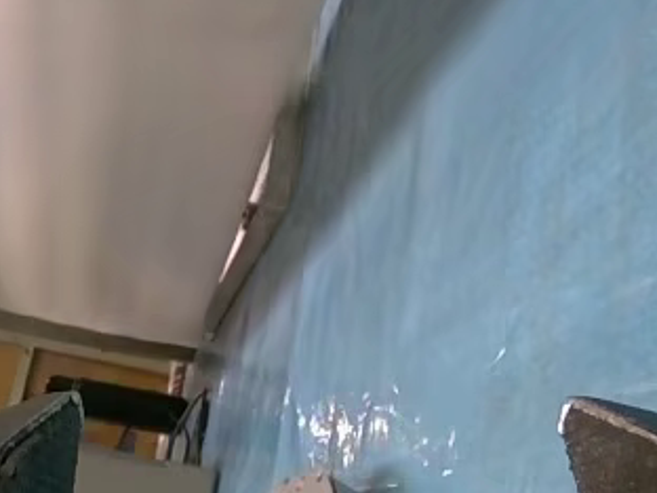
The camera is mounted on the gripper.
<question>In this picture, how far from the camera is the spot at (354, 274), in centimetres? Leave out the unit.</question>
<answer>53.1</answer>
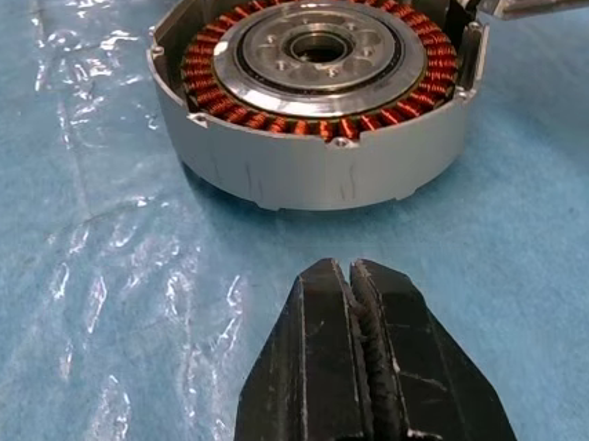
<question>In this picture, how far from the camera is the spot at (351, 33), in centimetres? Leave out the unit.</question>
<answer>15.7</answer>
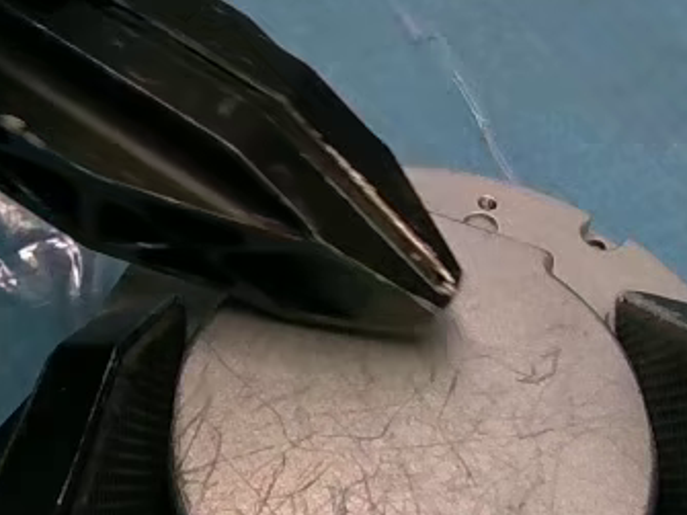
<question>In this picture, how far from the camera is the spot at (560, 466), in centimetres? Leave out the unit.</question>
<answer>8.7</answer>
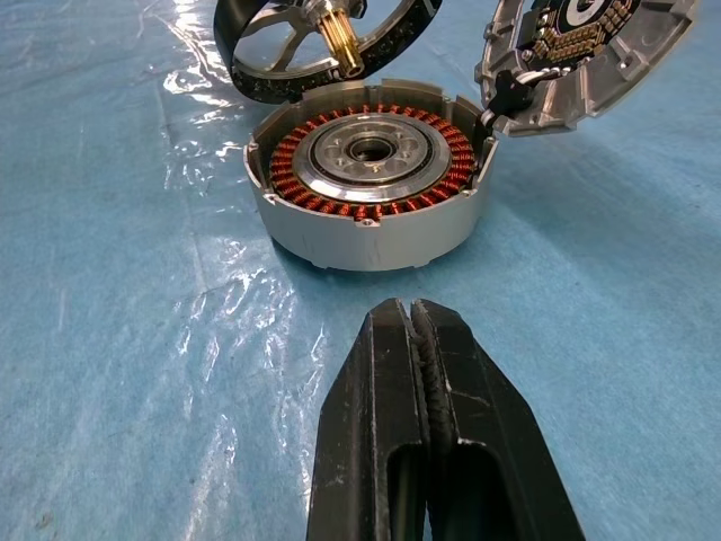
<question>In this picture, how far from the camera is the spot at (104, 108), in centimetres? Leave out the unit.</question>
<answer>26.4</answer>
